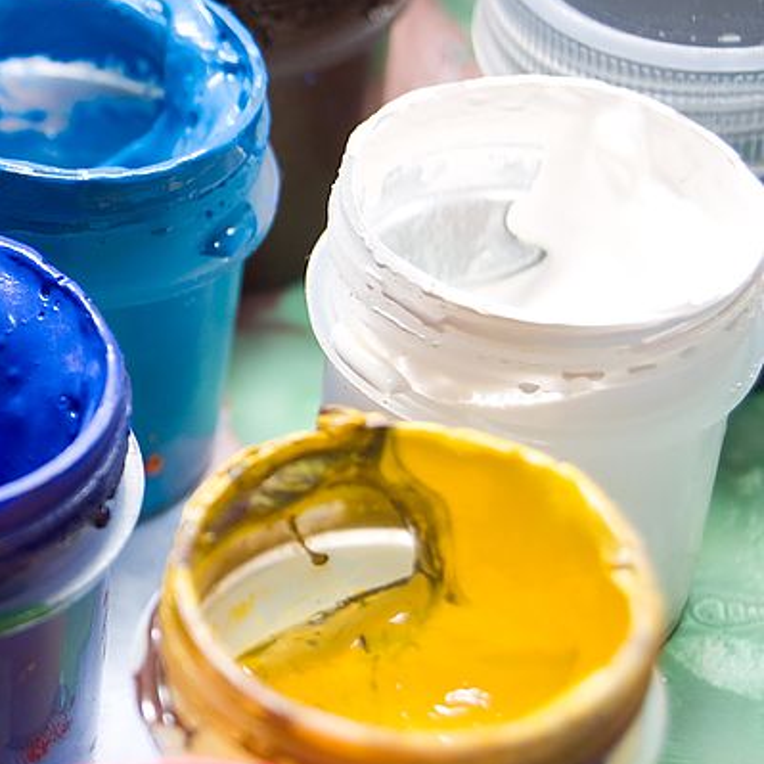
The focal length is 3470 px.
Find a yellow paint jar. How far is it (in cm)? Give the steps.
Location: (414, 636)
Opposite edges: (173, 552), (663, 720)
Size in pixels = √((663 - 173)² + (720 - 552)²) = 518 px
Real size ≈ 3.2 cm
Depth = focal length · real size / size in pixels = 3470 · 3.2 / 518 = 21.4 cm
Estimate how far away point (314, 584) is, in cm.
22.6
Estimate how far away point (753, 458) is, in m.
0.275
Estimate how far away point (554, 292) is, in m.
0.257
